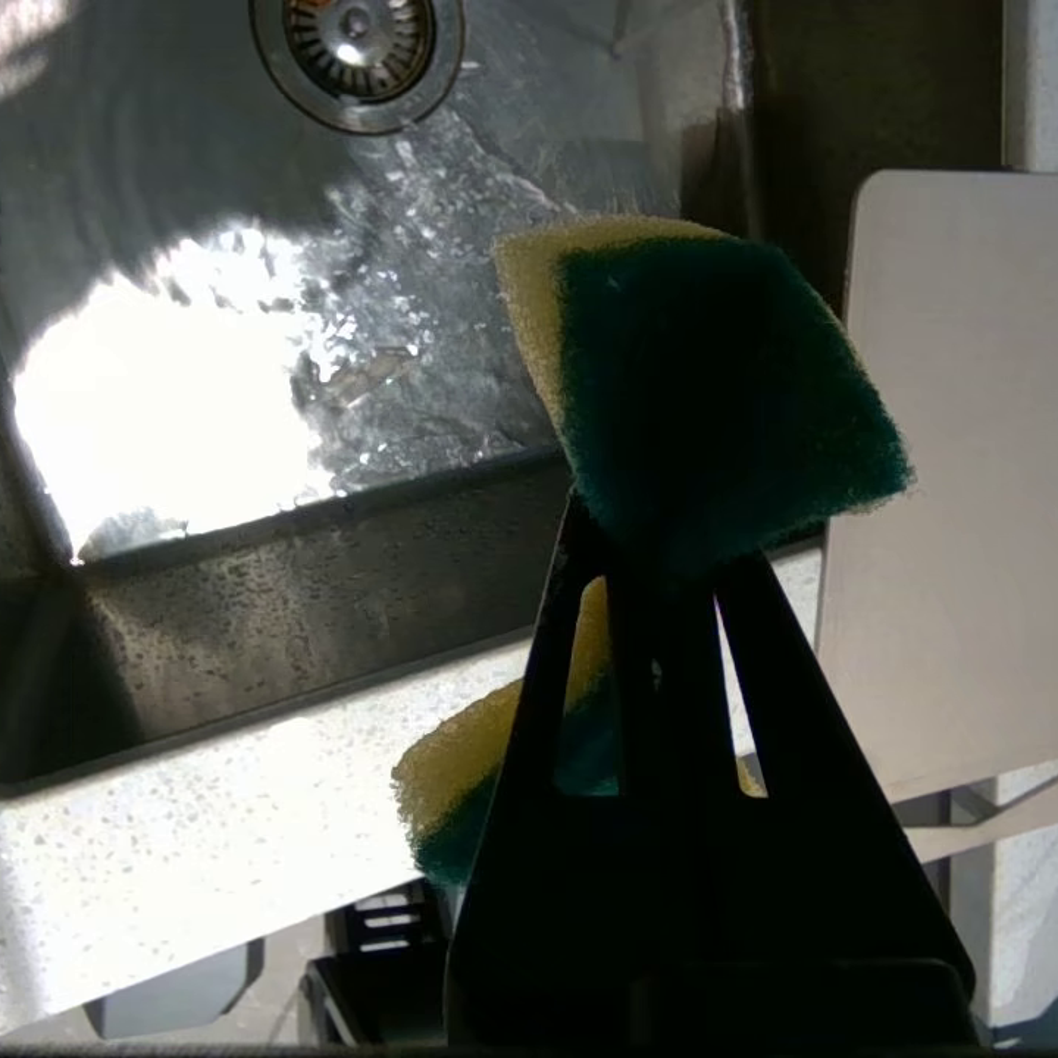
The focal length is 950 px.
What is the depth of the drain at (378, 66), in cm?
52.7
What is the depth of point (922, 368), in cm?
44.4
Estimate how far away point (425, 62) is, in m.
0.539
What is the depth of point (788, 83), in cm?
56.8
